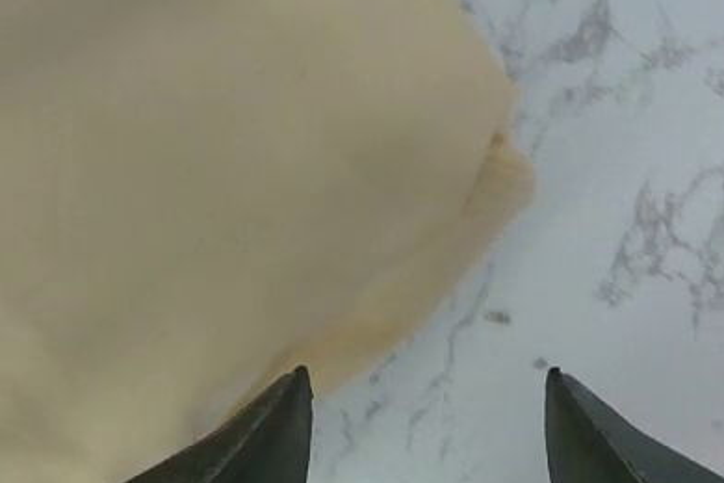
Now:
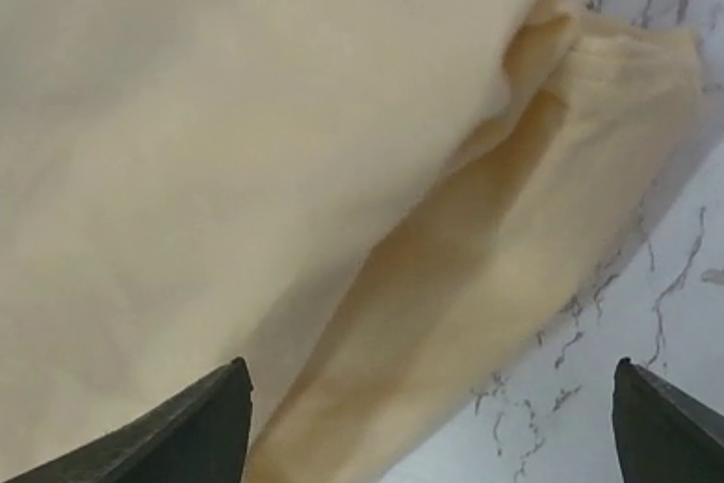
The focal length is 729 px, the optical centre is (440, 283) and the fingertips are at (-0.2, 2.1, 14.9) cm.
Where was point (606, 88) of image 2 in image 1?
[492, 185]
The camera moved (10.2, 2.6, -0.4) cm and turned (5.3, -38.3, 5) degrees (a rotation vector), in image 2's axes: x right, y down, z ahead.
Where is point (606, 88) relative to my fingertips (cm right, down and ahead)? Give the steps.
Match in image 1: (492, 185)
Lens distortion: small
With the camera's turn undone = (492, 185) rotated by (-5.3, 38.3, -5) degrees = (1090, 202)
Shift in x = 1090 - 606 = 484 px
Pixels from centre = 1090 - 440 = 650 px
Depth = (focal length · move right - pixels from centre · move ahead) / shift = (729 · 10.2 - 650 · (-0.4)) / 484 = (7435.8 - (-260)) / 484 = 7695.8 / 484 = 15.9 cm
Right of the camera = (x - centre x) · depth / focal length = (606 - 440) · 15.9 / 729 = 3.6 cm
Down from the camera = (y - centre y) · depth / focal length = (88 - 283) · 15.9 / 729 = -4.3 cm
Offset = (right, down, depth) - fingertips = (3.6, -4.3, 15.9) - (-0.2, 2.1, 14.9) = (3.8, -6.4, 1.0) cm
Is that point where the fingertips would close? no
